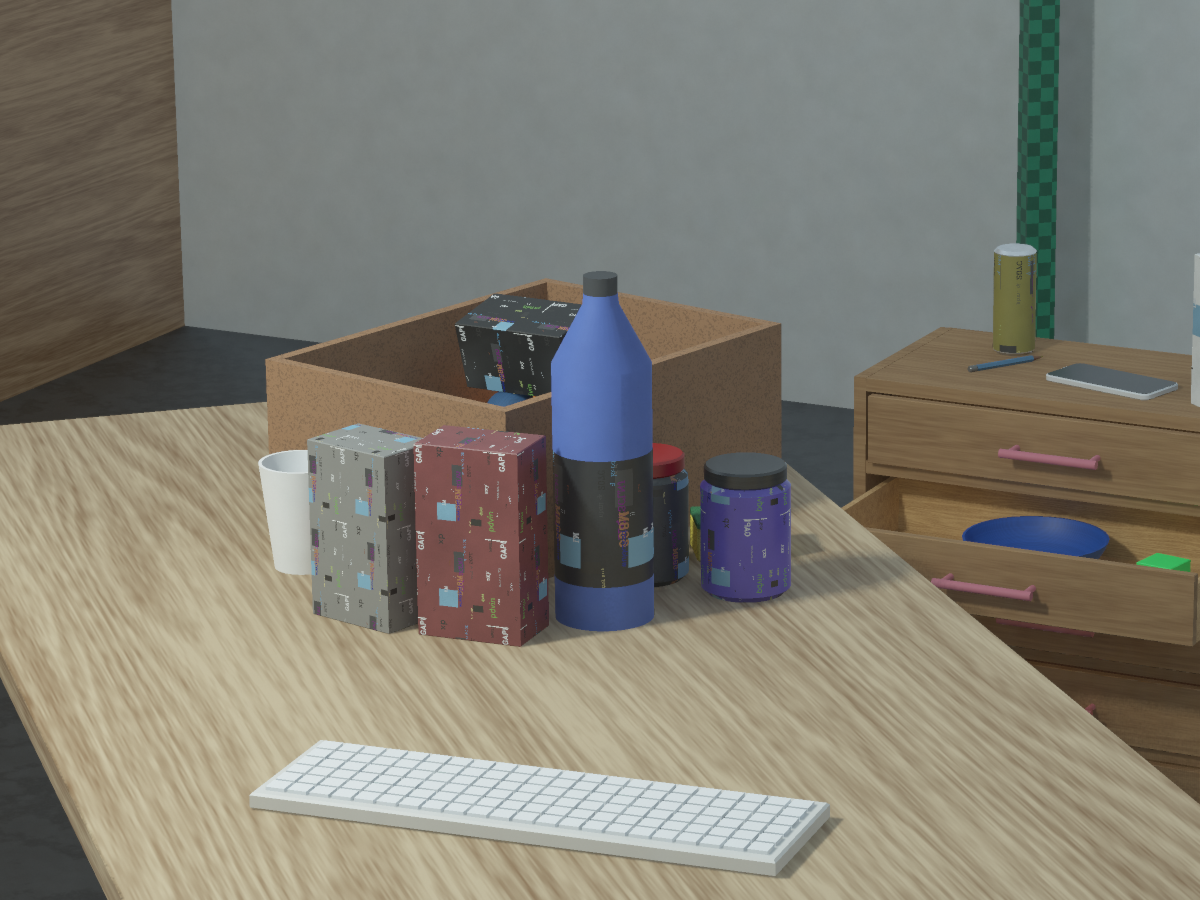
- pixel (678,294) further from lens than the jar at (745,527)
A. Yes
B. No
- A. Yes
- How far off is the box at (513,342) from whoever took this picture?
A. 25.3 ft
B. 13.2 ft
- B. 13.2 ft
- So how far away from us is the bottle at (602,467) in this picture?
A. 23.1 ft
B. 12.1 ft
C. 44.4 ft
D. 85.0 ft
- B. 12.1 ft
